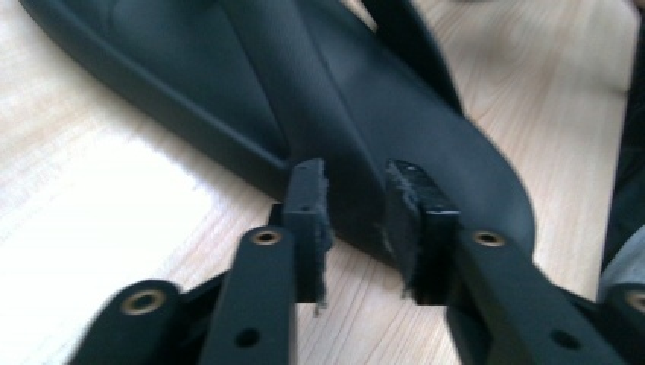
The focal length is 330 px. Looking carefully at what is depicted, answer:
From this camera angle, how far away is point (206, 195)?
13.8 cm

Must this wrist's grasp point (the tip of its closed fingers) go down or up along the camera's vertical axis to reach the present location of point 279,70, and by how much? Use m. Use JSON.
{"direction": "up", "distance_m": 0.040}

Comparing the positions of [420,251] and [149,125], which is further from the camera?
[149,125]

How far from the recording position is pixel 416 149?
0.542ft

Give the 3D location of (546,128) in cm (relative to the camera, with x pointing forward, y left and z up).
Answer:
(24.5, -16.8, 4.1)

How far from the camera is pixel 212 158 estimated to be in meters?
0.144

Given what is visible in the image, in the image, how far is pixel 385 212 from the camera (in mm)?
104

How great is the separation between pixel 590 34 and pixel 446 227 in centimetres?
38.1

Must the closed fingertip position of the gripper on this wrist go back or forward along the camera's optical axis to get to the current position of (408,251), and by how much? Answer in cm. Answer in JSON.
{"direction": "back", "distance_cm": 2.9}

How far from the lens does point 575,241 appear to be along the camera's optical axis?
8.48 inches

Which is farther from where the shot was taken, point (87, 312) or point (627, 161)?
point (627, 161)

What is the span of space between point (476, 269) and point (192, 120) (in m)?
0.110

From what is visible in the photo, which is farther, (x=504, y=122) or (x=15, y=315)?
(x=504, y=122)

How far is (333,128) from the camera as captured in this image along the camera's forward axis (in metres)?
0.099

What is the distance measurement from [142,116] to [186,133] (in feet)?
0.077

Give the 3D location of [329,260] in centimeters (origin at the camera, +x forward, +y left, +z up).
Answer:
(14.8, -0.3, -3.5)

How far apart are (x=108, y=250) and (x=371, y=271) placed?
10.8cm

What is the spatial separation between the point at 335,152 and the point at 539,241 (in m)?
0.170

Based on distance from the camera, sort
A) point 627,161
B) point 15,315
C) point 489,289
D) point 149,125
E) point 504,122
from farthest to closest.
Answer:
point 627,161, point 504,122, point 149,125, point 15,315, point 489,289

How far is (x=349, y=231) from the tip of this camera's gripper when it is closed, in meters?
0.023

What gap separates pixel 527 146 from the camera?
0.751 feet

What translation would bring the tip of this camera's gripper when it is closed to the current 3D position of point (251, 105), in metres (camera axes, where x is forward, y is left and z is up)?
(0.022, 0.039, 0.033)

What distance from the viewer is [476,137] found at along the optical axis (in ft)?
0.581

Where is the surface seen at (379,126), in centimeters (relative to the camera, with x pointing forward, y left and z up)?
(16.8, -2.9, 2.8)

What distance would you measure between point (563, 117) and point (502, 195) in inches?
5.77

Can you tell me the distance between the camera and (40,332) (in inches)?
4.11

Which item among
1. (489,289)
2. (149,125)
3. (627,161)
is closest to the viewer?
(489,289)
